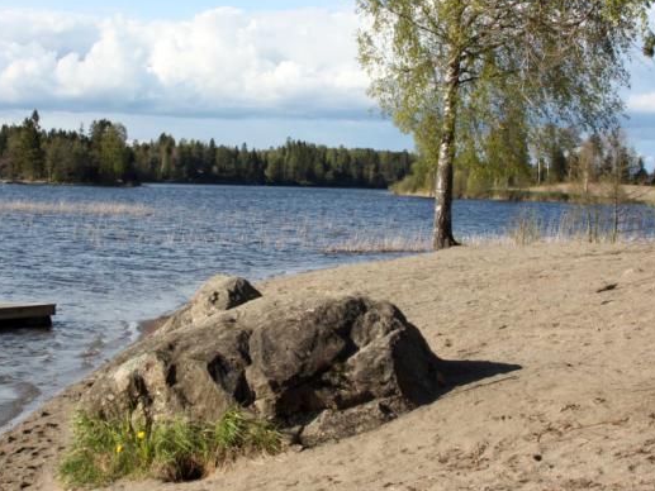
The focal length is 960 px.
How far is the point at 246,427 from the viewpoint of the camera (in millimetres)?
8646

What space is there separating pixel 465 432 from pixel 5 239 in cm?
3863

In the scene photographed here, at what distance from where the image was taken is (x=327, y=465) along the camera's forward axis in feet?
26.2

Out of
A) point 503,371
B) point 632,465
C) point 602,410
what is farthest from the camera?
point 503,371

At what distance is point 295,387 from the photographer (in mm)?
8939

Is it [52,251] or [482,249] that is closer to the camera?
[482,249]

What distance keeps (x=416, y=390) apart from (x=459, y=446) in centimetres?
147

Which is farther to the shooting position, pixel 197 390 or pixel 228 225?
pixel 228 225

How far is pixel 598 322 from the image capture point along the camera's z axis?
12361 mm

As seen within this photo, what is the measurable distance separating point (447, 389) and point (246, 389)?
207 centimetres

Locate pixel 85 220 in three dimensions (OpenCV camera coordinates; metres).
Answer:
(-14.93, -1.52, 58.75)

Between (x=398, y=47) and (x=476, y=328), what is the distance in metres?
14.8

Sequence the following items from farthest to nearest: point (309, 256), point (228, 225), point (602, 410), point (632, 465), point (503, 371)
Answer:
point (228, 225) → point (309, 256) → point (503, 371) → point (602, 410) → point (632, 465)

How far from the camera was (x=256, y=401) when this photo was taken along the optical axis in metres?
8.80

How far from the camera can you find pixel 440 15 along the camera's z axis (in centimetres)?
2383

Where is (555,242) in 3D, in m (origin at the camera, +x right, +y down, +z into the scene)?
(6.75, -0.09, 29.08)

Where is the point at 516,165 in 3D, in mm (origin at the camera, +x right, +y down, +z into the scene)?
(5407, -2311, 28087)

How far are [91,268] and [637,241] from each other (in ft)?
58.1

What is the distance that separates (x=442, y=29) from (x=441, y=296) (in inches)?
448

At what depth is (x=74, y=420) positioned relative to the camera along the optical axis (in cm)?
921

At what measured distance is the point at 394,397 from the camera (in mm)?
9122

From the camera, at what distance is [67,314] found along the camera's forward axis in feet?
74.0

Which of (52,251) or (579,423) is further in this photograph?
(52,251)
